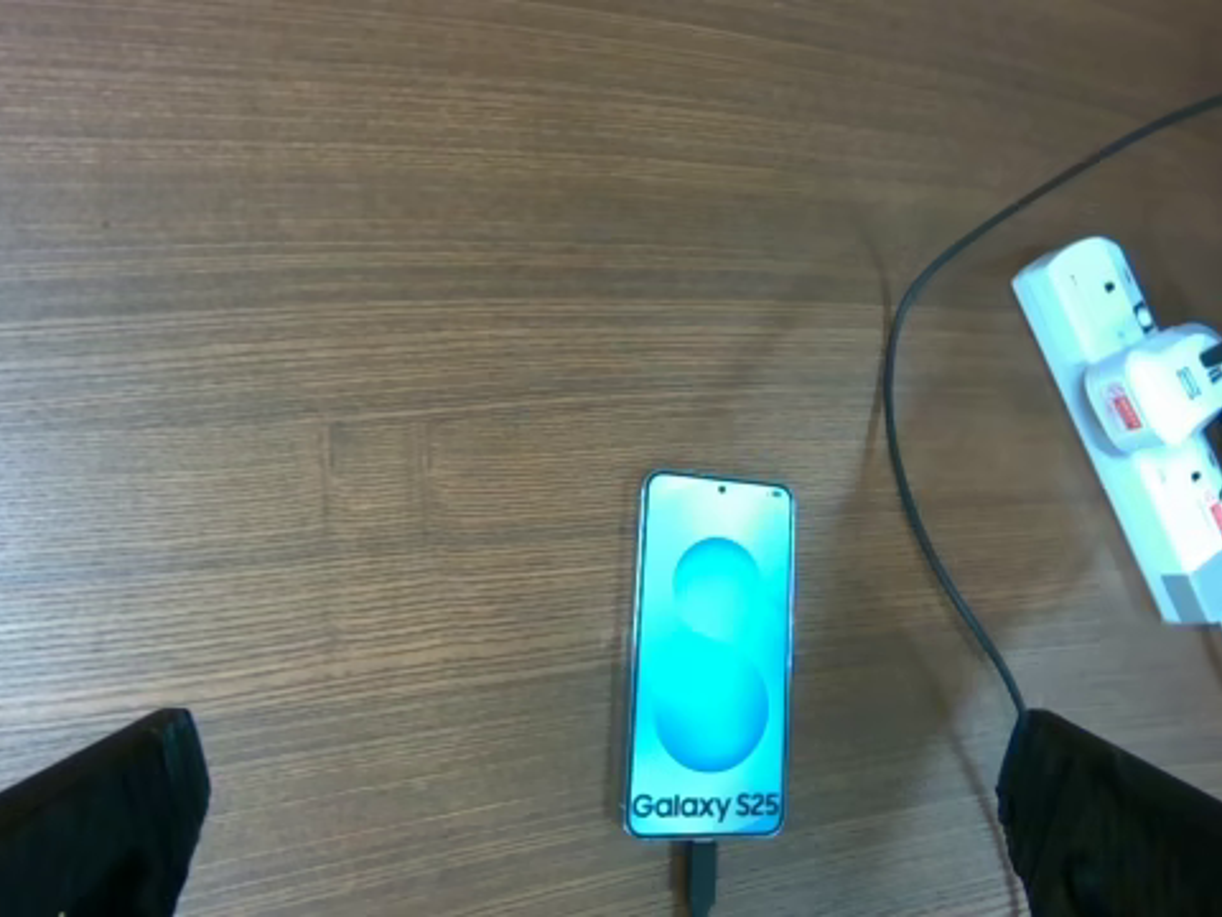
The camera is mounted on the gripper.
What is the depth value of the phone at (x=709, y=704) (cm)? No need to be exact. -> About 34 cm from the camera.
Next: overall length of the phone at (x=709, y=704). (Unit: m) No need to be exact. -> Best guess, 0.14 m.
